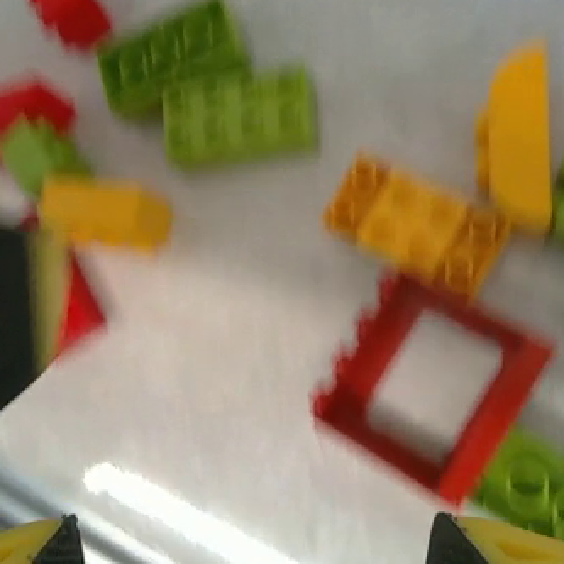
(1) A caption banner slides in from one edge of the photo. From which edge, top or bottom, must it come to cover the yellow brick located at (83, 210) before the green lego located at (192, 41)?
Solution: Bottom
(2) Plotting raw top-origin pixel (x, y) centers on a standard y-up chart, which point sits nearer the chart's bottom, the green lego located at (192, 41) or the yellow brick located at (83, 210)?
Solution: The green lego
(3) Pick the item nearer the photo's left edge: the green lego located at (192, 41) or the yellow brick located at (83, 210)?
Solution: The yellow brick
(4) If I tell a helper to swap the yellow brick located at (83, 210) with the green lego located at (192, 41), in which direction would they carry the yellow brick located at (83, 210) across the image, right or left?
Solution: Right
